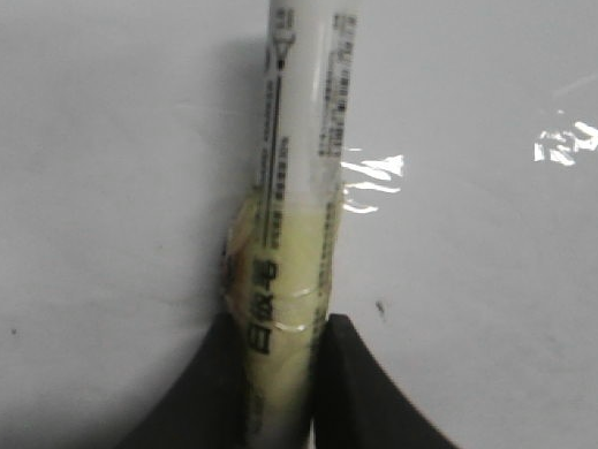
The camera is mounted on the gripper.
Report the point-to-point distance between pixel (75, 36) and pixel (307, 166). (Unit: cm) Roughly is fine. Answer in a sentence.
They're about 6 centimeters apart.

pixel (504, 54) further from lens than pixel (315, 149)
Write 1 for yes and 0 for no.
1

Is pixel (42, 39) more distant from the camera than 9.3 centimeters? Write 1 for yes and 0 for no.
1

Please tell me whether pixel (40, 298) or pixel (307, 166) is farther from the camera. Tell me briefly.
Pixel (40, 298), by depth.

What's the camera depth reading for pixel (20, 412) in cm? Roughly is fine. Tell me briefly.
Roughly 13 centimeters from the viewpoint.

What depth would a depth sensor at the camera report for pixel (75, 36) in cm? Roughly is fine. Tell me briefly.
Roughly 12 centimeters.

